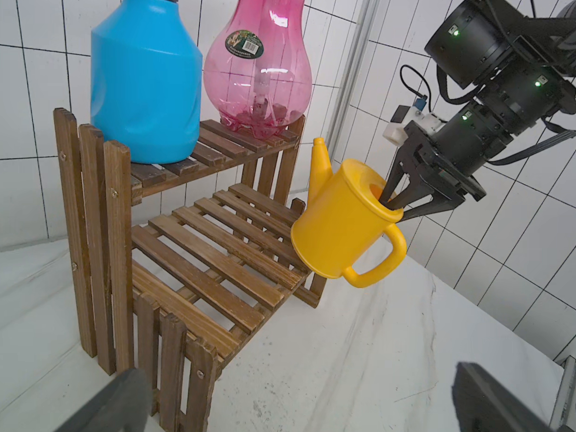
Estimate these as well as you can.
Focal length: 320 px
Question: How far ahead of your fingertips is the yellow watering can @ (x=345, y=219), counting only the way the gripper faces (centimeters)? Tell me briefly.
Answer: Close to 22.2cm.

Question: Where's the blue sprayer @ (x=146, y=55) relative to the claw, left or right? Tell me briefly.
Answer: The answer is left.

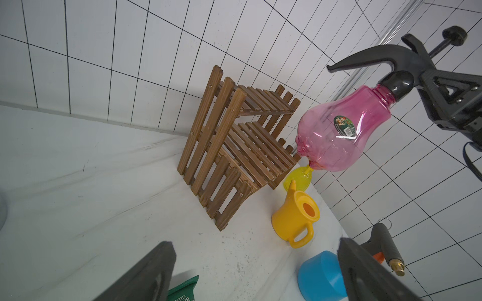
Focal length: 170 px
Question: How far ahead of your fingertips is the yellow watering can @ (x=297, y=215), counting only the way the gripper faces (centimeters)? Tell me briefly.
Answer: Close to 26.4cm.

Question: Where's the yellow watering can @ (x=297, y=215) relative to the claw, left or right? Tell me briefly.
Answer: The answer is right.

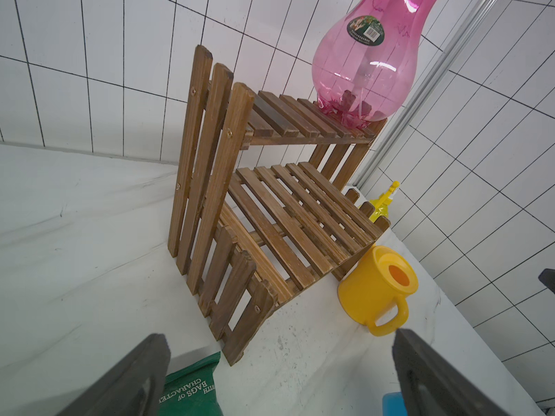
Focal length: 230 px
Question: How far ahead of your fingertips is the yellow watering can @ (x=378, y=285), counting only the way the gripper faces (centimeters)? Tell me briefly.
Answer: Close to 23.0cm.

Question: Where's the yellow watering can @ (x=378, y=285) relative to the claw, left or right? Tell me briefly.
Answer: The answer is right.

